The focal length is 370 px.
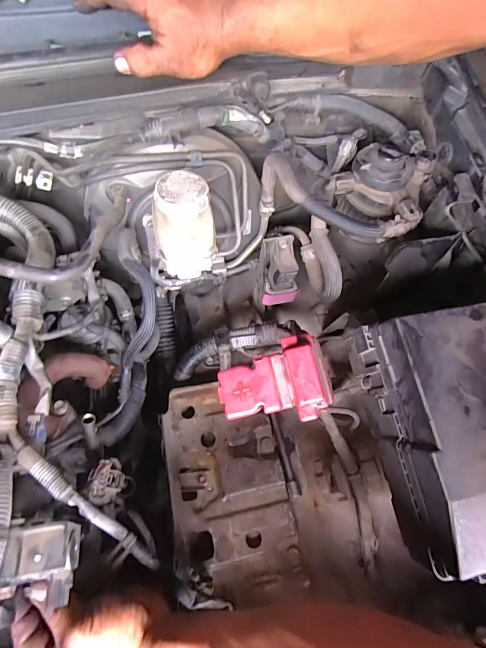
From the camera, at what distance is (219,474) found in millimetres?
509

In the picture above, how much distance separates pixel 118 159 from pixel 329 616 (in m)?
0.480

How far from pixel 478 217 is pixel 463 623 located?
426 mm

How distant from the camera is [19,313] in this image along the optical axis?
0.359 meters

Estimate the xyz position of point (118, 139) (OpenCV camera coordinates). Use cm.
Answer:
(-14.3, -21.3, 40.5)

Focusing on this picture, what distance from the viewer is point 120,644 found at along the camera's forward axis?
0.294 m

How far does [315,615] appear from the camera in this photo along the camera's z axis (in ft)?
0.935

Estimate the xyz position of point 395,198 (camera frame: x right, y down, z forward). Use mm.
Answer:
(182, -150, 429)

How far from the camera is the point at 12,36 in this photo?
32.6cm

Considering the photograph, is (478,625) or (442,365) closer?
(442,365)

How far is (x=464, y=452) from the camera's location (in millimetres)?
306

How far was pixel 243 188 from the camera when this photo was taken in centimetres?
48.6

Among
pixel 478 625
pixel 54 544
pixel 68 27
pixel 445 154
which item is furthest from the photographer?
pixel 445 154

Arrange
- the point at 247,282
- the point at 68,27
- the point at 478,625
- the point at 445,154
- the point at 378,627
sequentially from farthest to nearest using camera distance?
the point at 247,282, the point at 445,154, the point at 478,625, the point at 68,27, the point at 378,627

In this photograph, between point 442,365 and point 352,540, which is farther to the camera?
point 352,540

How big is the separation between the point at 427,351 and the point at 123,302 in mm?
466

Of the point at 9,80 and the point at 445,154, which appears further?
the point at 445,154

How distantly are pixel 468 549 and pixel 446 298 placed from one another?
1.068 feet

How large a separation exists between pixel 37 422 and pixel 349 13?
443 mm

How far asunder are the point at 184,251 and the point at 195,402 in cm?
25.1

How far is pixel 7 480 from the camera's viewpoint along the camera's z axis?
0.298 meters

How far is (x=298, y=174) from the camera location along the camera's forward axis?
59.0cm

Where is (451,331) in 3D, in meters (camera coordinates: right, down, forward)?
(0.191, 0.005, 0.337)
